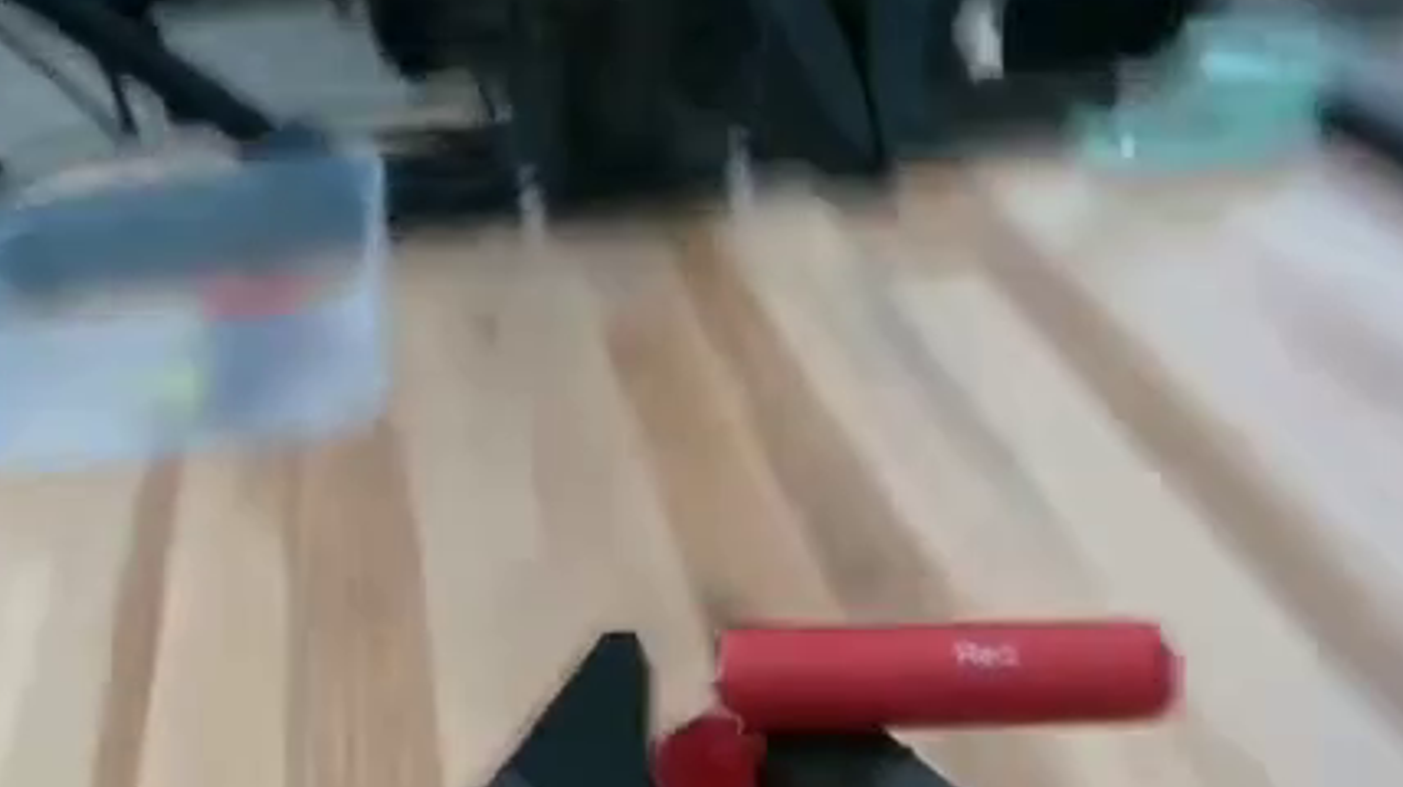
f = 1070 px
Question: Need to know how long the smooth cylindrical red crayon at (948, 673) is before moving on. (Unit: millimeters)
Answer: 34 millimeters

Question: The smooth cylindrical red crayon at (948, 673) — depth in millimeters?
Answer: 76 millimeters

